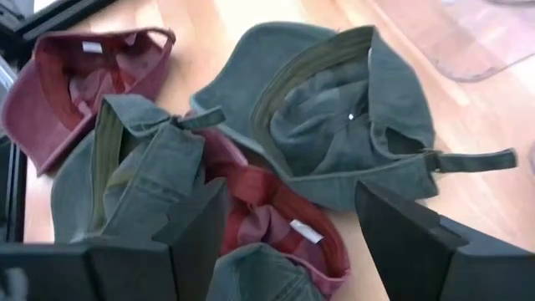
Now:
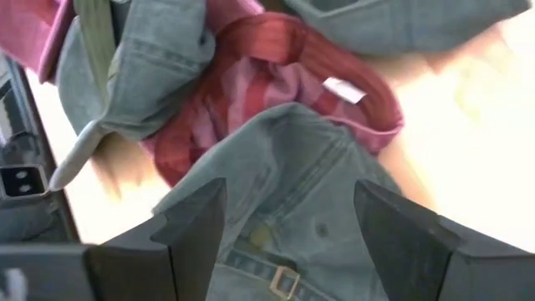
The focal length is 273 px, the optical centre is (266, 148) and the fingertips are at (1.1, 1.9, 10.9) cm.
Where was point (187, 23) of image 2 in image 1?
[187, 166]
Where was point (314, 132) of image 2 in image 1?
[277, 270]
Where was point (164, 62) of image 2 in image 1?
[161, 196]
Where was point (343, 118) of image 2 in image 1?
[302, 259]
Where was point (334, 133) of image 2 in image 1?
[293, 273]
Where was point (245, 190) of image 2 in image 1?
out of view
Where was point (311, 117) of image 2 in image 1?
[275, 257]
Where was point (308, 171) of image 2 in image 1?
out of view
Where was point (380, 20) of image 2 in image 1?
[334, 189]
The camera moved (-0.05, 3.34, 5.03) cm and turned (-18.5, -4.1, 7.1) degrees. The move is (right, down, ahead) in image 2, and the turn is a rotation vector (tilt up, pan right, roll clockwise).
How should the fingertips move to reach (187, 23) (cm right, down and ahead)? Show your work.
In image 1: (187, 166)
Lens distortion: small
Corrected for the turn = (187, 166) rotated by (18.5, 4.1, -7.1) degrees = (203, 86)
Shift in y = 86 - 23 = 63 px
Pixels from centre = 86 - 148 = -62 px
Depth = (focal length * move down - pixels from centre * move ahead) / shift = (273 * 3.34 - (-62) * 5.03) / 63 = (911.82 - (-311.86)) / 63 = 1223.68 / 63 = 19.4 cm
Right of the camera = (x - centre x) * depth / focal length = (187 - 266) * 19.4 / 273 = -5.6 cm
Down from the camera = (y - centre y) * depth / focal length = (23 - 148) * 19.4 / 273 = -8.9 cm
Offset = (right, down, depth) - fingertips = (-5.6, -8.9, 19.4) - (1.1, 1.9, 10.9) = (-6.7, -10.8, 8.5) cm
Would closing now pinch that exact spot? no
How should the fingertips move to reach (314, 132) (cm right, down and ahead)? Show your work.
In image 1: (277, 270)
Lens distortion: small
Corrected for the turn = (277, 270) rotated by (18.5, 4.1, -7.1) degrees = (304, 172)
Shift in y = 172 - 132 = 40 px
Pixels from centre = 172 - 148 = 24 px
Depth = (focal length * move down - pixels from centre * move ahead) / shift = (273 * 3.34 - 24 * 5.03) / 40 = (911.82 - 120.72) / 40 = 791.1 / 40 = 19.8 cm
Right of the camera = (x - centre x) * depth / focal length = (314 - 266) * 19.8 / 273 = 3.5 cm
Down from the camera = (y - centre y) * depth / focal length = (132 - 148) * 19.8 / 273 = -1.2 cm
Offset = (right, down, depth) - fingertips = (3.5, -1.2, 19.8) - (1.1, 1.9, 10.9) = (2.4, -3.1, 8.9) cm
Would closing now pinch that exact spot? no
